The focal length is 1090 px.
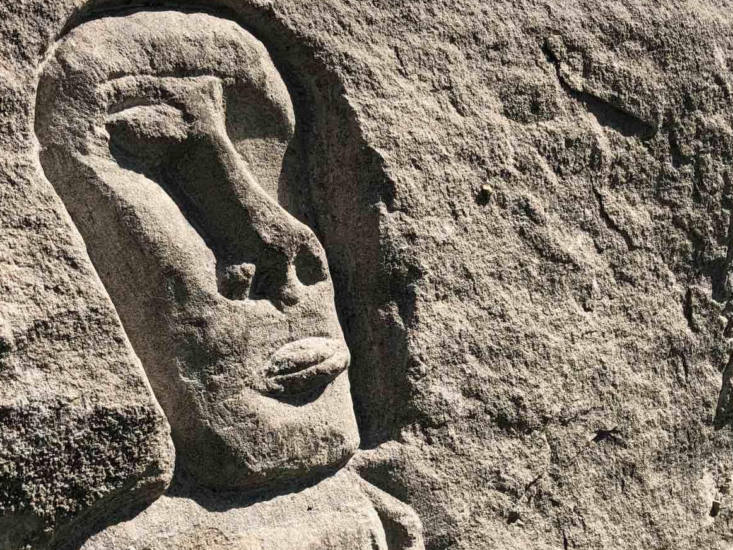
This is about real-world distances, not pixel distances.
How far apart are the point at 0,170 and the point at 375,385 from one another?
24.7 inches

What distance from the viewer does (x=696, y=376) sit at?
1954 millimetres

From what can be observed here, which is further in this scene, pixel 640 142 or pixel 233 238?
pixel 640 142

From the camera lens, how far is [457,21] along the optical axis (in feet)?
5.63

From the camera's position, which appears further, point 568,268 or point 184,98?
point 568,268

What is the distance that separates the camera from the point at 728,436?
79.5 inches

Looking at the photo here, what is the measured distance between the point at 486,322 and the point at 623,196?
369mm

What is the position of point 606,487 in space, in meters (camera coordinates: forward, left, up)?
(1.82, -0.40, -0.36)

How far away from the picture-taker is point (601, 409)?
5.95 feet

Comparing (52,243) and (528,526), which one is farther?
(528,526)

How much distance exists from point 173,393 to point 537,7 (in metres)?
0.87

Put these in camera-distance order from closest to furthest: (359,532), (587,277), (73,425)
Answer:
(73,425)
(359,532)
(587,277)

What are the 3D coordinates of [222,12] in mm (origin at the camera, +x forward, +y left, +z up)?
(1550, 202, 367)

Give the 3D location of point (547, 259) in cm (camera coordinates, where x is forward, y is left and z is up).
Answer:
(176, -29, 2)

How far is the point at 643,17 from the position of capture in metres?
1.90

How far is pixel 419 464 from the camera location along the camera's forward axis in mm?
1610

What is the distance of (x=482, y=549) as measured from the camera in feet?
5.43

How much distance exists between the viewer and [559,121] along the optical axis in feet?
5.88

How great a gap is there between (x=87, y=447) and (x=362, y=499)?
1.45ft

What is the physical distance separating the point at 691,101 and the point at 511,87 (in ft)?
1.25

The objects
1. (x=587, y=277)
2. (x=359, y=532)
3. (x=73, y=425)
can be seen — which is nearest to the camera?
(x=73, y=425)

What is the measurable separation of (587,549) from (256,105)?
897 mm

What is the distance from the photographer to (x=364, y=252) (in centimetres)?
162
